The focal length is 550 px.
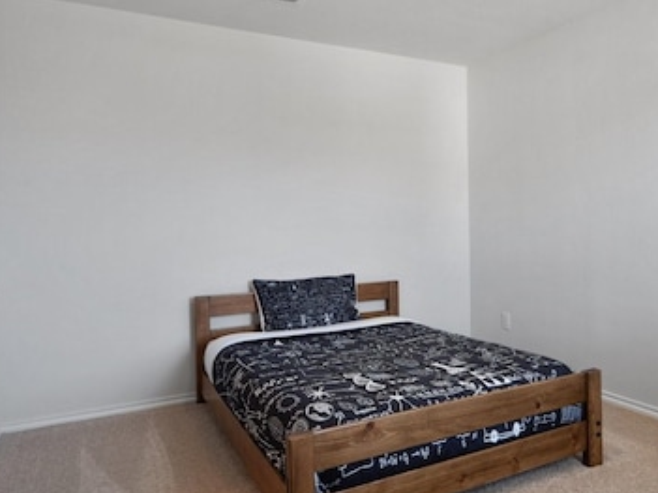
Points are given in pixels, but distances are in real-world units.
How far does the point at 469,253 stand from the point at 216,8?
8.92 ft

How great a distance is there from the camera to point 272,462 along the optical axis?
87.7 inches

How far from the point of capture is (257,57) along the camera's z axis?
3.98 metres

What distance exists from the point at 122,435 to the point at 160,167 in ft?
5.33

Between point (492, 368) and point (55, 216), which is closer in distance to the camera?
point (492, 368)

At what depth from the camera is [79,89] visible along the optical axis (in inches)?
143

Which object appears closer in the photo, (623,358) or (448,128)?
(623,358)

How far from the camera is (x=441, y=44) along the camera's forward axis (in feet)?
13.3

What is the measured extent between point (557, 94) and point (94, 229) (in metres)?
3.17

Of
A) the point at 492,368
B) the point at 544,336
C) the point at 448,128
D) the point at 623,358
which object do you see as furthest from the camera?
the point at 448,128

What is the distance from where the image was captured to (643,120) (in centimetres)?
296

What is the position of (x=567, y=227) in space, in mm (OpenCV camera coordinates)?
(1654, -128, 3564)

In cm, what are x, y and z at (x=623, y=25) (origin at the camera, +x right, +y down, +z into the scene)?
(181, -137, 305)

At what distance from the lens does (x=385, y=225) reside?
4.38m

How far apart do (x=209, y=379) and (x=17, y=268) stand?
1266 millimetres

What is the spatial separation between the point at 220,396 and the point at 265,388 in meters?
0.76

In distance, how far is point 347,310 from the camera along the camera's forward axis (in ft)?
12.9

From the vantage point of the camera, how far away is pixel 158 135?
3.78 meters

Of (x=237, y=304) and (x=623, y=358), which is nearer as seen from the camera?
(x=623, y=358)

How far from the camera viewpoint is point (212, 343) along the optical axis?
11.9 ft

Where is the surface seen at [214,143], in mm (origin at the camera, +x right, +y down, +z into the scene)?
(-747, -714, 3901)

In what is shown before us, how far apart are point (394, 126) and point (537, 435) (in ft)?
9.07

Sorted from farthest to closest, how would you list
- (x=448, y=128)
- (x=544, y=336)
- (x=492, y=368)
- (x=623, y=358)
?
(x=448, y=128), (x=544, y=336), (x=623, y=358), (x=492, y=368)
